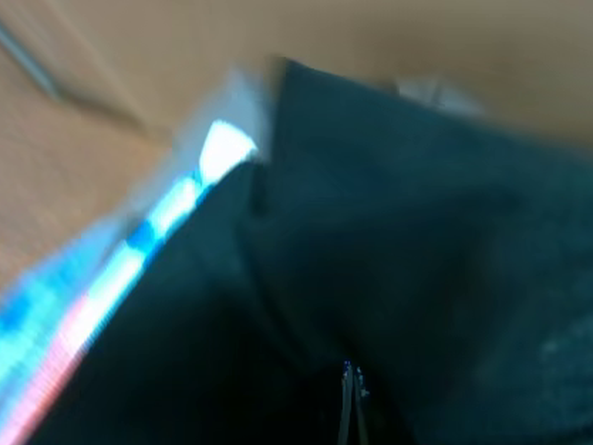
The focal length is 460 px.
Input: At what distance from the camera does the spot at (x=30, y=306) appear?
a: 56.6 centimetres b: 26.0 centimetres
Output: b
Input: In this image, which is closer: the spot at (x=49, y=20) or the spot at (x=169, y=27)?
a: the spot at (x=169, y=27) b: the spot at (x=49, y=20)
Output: a
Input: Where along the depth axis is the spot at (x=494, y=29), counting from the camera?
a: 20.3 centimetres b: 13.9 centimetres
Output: b
